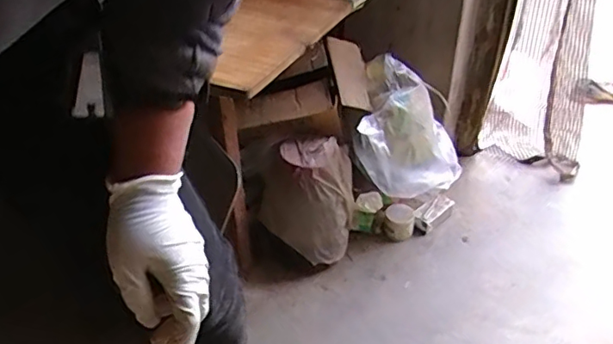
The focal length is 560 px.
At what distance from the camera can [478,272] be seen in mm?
1243

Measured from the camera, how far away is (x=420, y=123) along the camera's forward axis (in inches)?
45.07

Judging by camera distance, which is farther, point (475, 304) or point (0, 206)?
point (475, 304)

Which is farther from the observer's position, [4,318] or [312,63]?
[312,63]

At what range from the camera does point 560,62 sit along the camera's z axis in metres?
1.316

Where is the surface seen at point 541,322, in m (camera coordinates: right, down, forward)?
(0.476, 0.304, 1.141)

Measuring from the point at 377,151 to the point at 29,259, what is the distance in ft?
2.255

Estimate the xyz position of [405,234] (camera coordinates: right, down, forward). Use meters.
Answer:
(0.231, 0.146, 1.320)

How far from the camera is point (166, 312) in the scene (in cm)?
46.3

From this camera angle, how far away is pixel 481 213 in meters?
1.410

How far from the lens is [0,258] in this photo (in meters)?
1.030

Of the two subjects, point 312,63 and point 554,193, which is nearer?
point 312,63

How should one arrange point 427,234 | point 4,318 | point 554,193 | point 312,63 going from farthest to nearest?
point 554,193, point 427,234, point 312,63, point 4,318

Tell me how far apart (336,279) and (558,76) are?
721 mm

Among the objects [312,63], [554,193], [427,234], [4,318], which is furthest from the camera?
[554,193]

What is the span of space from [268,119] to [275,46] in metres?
0.258

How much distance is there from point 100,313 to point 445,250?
0.750m

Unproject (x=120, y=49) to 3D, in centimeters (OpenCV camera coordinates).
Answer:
(-13.9, -9.2, 42.1)

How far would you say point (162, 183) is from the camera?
0.441 metres

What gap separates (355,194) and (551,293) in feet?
1.538

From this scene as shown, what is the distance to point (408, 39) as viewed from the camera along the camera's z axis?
1233mm

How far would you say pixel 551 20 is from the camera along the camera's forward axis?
1241 millimetres

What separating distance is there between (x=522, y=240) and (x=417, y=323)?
0.371 meters
